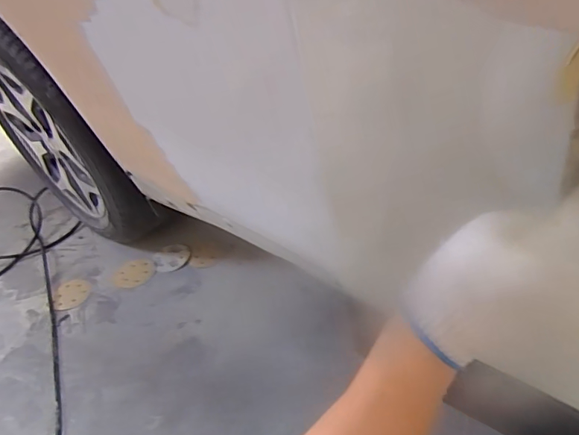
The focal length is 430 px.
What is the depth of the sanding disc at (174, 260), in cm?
139.6
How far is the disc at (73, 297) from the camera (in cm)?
134.9
